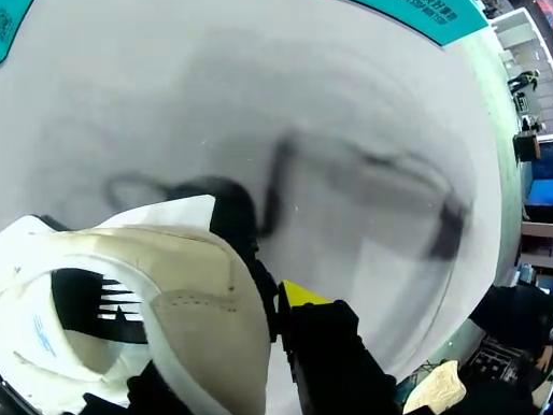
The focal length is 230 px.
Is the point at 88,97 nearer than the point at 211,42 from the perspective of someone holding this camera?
Yes

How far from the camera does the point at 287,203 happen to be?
18.7 cm

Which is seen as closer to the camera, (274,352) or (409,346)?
(274,352)

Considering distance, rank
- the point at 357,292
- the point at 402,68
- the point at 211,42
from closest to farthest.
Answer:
the point at 211,42 → the point at 357,292 → the point at 402,68

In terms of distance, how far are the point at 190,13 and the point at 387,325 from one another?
415 millimetres

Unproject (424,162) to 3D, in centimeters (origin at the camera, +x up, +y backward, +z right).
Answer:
(5.5, -24.7, 19.2)

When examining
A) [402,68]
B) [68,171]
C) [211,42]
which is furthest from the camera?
[402,68]

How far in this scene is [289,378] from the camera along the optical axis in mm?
198

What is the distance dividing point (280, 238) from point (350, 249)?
7.4 cm

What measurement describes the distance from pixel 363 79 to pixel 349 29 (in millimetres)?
76

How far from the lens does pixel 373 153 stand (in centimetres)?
21.6

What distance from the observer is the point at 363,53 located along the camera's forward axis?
213mm

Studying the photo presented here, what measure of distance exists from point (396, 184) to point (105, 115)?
290 mm

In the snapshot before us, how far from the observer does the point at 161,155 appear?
6.05 inches

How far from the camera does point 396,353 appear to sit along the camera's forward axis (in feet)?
0.834

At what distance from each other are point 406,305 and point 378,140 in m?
0.213

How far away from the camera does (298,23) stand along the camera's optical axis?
0.185 metres

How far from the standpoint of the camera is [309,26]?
0.621ft

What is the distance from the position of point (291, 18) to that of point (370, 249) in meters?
0.259

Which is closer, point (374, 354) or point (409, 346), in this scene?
point (374, 354)

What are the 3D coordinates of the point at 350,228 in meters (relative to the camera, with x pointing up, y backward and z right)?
(-0.020, -0.209, 0.070)

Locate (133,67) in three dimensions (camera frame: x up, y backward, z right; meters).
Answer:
(0.120, -0.139, -0.120)

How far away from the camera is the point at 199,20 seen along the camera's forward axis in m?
0.153
